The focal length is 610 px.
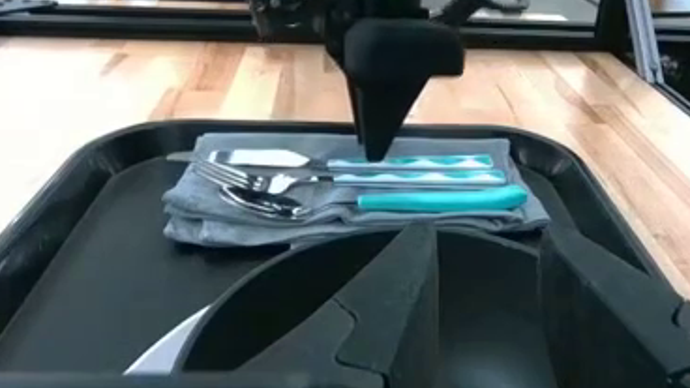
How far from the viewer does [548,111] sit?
569 mm

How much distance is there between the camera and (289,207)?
0.395m

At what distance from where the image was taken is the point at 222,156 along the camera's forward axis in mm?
448

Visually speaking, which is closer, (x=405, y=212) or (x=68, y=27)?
(x=405, y=212)

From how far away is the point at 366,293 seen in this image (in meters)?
0.079

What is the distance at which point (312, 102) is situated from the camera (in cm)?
57.4

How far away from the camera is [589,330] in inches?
3.07

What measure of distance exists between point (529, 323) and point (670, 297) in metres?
0.231

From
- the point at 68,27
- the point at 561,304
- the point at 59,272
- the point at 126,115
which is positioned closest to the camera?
the point at 561,304

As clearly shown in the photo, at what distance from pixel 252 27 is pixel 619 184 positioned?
46.4 cm

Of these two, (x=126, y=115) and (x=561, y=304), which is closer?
(x=561, y=304)

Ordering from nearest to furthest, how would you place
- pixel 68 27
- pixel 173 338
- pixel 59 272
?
pixel 173 338, pixel 59 272, pixel 68 27

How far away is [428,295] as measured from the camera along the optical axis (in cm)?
8.6

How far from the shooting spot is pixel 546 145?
45.9 cm

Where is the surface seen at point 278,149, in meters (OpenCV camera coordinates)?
(-0.047, -0.033, 0.453)

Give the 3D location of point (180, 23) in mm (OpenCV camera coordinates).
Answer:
(-189, -201, 731)

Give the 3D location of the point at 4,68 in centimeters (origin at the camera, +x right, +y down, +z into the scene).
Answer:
(-32.7, -12.4, 63.2)

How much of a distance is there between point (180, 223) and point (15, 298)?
92 mm

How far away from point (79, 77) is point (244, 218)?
32.5 cm

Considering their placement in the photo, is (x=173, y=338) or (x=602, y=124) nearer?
(x=173, y=338)

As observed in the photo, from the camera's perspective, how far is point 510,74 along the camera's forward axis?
655 mm

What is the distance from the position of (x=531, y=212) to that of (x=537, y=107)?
0.756ft

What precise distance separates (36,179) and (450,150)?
0.956 ft
